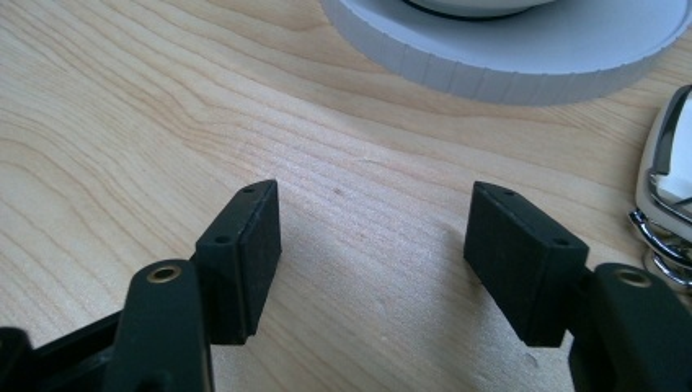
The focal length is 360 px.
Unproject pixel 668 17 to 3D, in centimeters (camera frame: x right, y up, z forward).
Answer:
(12.9, 7.1, 14.2)

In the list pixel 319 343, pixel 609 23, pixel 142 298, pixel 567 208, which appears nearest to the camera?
pixel 142 298

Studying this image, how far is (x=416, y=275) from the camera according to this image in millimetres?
103

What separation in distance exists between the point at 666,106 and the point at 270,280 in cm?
14.4

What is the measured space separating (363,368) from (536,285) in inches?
1.88

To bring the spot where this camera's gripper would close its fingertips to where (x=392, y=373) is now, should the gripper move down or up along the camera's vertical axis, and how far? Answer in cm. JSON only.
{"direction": "down", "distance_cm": 3.9}

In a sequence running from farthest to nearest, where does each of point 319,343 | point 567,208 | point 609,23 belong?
point 609,23 → point 567,208 → point 319,343

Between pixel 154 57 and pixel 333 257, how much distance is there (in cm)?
11.6

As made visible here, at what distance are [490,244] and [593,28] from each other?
11.3 cm

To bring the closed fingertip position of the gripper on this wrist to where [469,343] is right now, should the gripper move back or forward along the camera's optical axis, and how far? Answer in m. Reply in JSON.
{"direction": "back", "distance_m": 0.018}

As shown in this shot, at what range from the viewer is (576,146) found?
12.7 cm

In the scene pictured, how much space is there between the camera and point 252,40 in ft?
0.505

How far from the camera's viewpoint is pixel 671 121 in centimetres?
11.6

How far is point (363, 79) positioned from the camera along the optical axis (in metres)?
0.142

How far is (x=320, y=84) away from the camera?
14.1 cm

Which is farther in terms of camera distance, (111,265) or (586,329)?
(111,265)

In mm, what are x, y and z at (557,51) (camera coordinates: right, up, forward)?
(79, 53, 131)

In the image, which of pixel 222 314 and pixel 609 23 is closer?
pixel 222 314

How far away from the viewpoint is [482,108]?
0.443 ft

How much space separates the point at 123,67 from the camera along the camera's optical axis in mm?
145

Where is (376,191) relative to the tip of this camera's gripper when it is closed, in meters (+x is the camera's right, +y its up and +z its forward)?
(0.001, 0.008, 0.005)

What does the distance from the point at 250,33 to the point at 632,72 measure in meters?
0.155

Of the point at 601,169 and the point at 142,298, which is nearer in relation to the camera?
the point at 142,298

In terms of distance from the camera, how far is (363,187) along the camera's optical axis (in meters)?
0.118

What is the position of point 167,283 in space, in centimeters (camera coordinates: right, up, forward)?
(-3.0, -1.5, 6.0)

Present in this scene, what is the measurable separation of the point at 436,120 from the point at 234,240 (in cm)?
9.3

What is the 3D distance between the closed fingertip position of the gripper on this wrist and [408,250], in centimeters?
1.5
